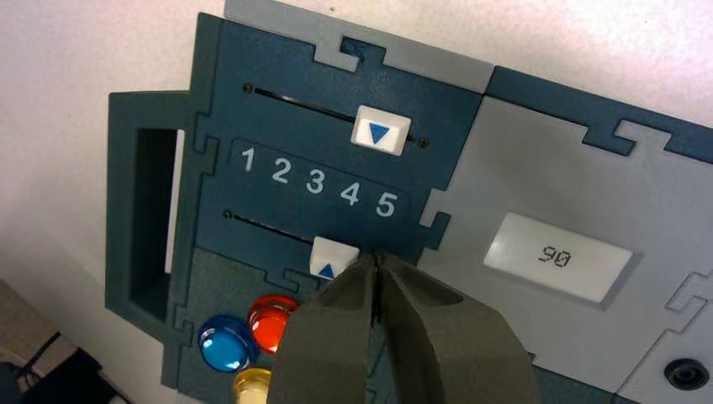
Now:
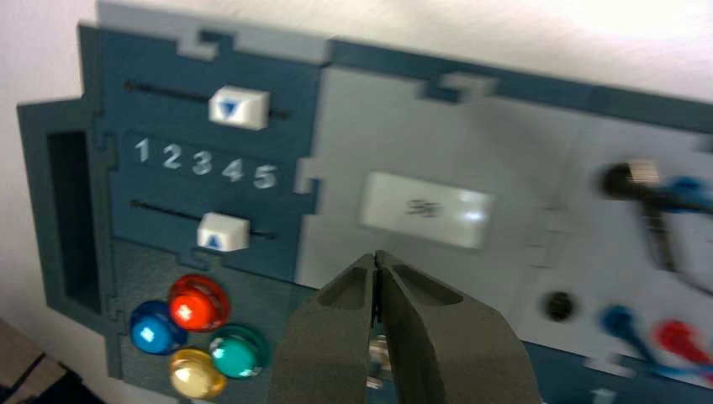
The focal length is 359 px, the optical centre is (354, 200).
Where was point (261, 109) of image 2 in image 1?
[399, 133]
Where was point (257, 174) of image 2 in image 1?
[381, 201]
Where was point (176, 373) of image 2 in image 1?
[241, 394]
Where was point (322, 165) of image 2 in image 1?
[454, 200]
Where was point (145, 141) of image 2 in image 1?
[253, 150]
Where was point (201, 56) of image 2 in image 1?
[341, 66]
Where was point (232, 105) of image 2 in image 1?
[382, 130]
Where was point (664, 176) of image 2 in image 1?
out of view
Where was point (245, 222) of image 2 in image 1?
[356, 250]
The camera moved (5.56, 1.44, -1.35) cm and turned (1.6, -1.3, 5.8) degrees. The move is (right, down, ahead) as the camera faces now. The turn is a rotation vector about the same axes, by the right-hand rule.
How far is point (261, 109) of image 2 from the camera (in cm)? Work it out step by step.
Same point in image 1: (399, 133)
Lens distortion: small
Without the rotation = (399, 133) rotated by (-1.6, 1.3, -5.8) degrees = (401, 139)
Parallax in x = 401 - 261 = 140 px
Pixels from centre = 401 - 354 = 47 px
Depth = (focal length * move right - pixels from centre * move ahead) / parallax = (359 * 5.56 - 47 * (-1.35)) / 140 = (1996.04 - (-63.45)) / 140 = 2059.49 / 140 = 14.7 cm
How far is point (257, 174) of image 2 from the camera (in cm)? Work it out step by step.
Same point in image 1: (381, 201)
Lens distortion: small
Without the rotation = (381, 201) rotated by (-1.6, 1.3, -5.8) degrees = (390, 208)
Parallax in x = 390 - 257 = 133 px
Pixels from centre = 390 - 354 = 36 px
Depth = (focal length * move right - pixels from centre * move ahead) / parallax = (359 * 5.56 - 36 * (-1.35)) / 133 = (1996.04 - (-48.6)) / 133 = 2044.64 / 133 = 15.4 cm
